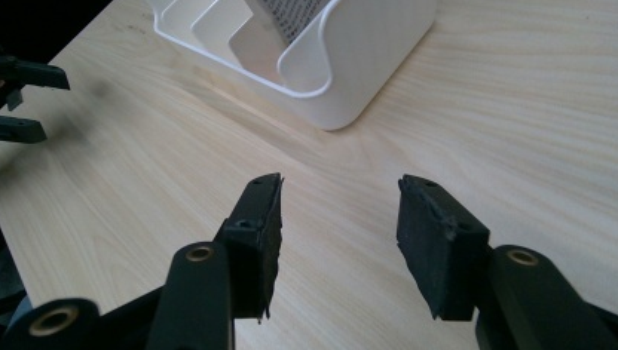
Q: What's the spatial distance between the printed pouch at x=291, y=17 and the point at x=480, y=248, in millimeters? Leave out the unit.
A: 166
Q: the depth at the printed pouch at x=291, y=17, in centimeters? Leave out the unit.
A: 18.7
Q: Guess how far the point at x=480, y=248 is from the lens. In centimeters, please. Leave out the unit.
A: 7.0
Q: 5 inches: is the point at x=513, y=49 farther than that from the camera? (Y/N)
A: Y
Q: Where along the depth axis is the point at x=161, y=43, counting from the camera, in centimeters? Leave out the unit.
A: 38.5
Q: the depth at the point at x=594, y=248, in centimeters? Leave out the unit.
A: 14.7
